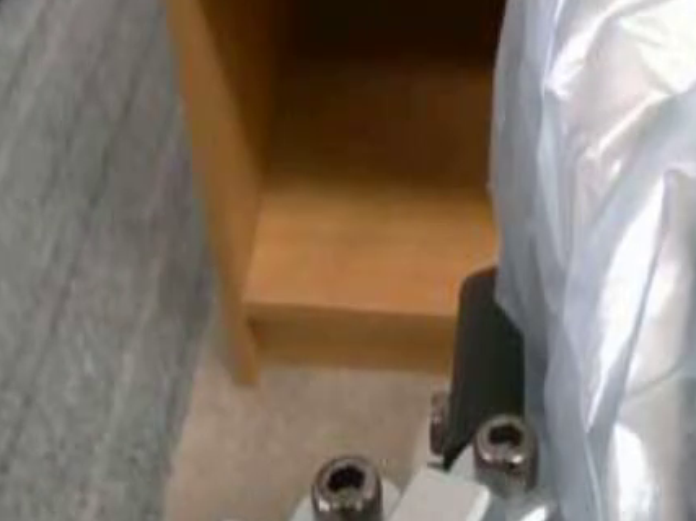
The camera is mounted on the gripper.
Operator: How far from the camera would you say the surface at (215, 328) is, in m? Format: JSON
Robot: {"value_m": 0.603}
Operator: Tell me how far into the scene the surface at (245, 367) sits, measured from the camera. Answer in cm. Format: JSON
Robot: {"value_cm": 56.0}
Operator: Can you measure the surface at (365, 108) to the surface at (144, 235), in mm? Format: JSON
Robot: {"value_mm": 186}
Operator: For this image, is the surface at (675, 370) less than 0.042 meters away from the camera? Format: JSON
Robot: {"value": false}
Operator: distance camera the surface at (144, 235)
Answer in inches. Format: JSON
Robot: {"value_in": 25.7}
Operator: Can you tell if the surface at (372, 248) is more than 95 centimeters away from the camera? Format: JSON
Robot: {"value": false}
